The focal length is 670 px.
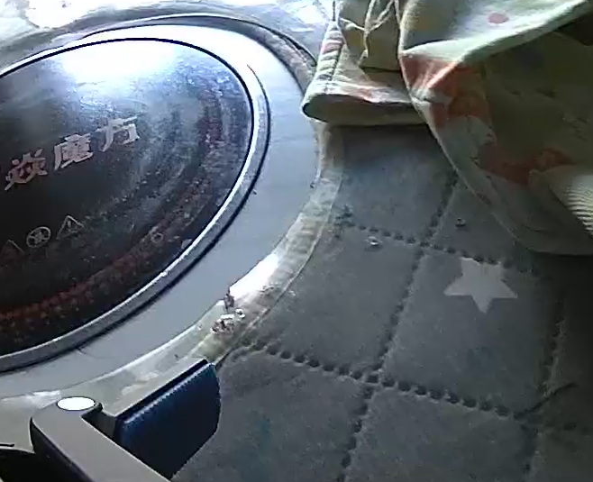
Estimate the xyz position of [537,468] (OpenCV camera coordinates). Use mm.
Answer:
(67, 67, 176)

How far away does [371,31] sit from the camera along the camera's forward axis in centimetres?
30.4

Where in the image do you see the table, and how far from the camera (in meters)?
[451,291], 0.224 meters

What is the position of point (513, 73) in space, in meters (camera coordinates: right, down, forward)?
(0.089, -0.070, 0.264)

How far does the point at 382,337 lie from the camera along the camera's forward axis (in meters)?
0.216

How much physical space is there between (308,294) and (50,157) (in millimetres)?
168

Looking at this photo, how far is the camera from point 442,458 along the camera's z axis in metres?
0.185

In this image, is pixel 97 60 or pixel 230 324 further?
pixel 97 60

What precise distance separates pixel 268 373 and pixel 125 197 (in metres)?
0.119

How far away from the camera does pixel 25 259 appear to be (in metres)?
0.275

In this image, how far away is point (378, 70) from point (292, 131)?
0.052 meters

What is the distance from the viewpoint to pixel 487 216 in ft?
0.802

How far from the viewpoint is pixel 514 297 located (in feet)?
0.713

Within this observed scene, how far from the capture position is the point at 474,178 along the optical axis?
8.87 inches

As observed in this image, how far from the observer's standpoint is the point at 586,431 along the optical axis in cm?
18.0

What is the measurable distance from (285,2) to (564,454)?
31.1 centimetres

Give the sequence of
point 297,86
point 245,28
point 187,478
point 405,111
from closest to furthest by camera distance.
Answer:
point 187,478, point 405,111, point 297,86, point 245,28
